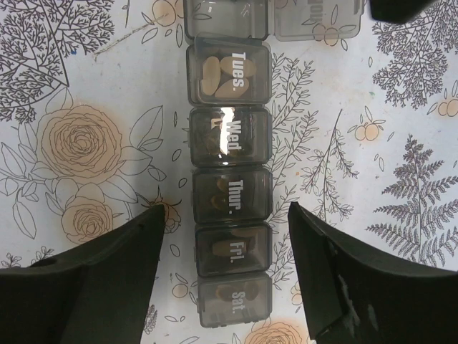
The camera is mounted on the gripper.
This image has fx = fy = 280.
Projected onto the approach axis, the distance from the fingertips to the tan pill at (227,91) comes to 3.0 centimeters.
